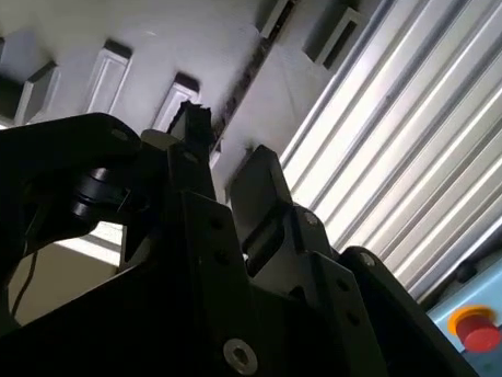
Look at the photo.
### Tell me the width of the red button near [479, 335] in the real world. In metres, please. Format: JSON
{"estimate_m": 0.026}

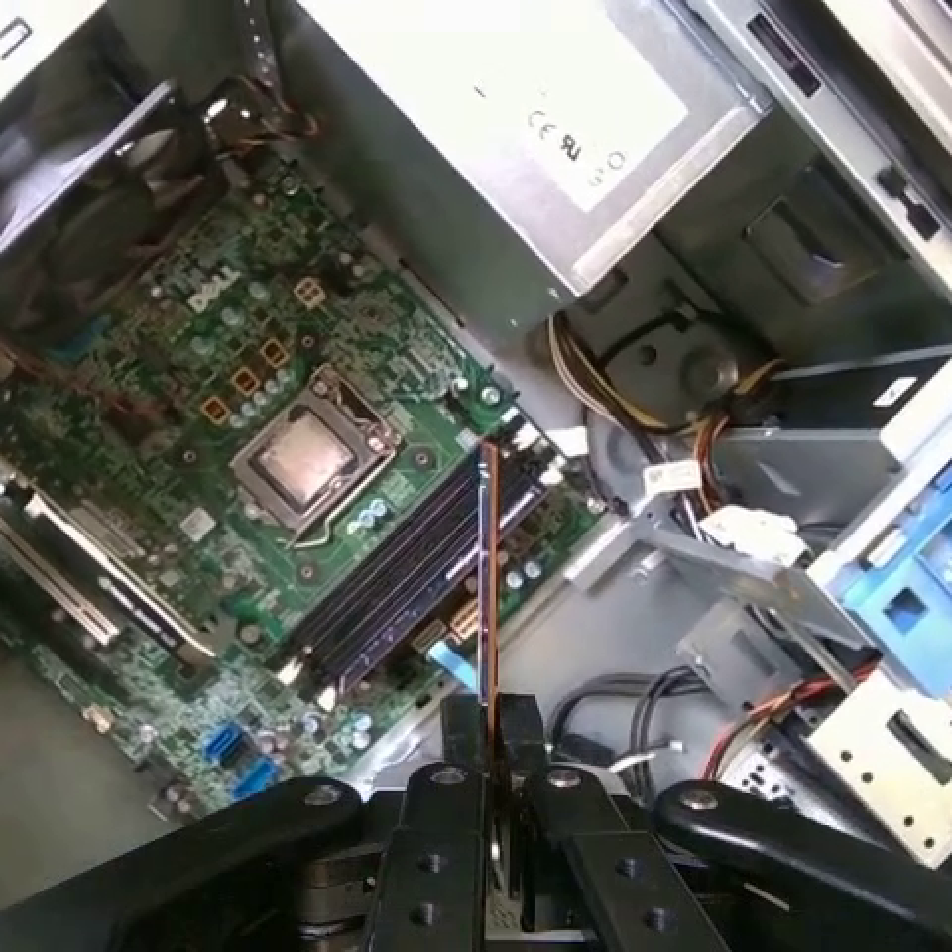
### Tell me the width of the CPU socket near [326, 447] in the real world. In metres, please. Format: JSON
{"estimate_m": 0.067}

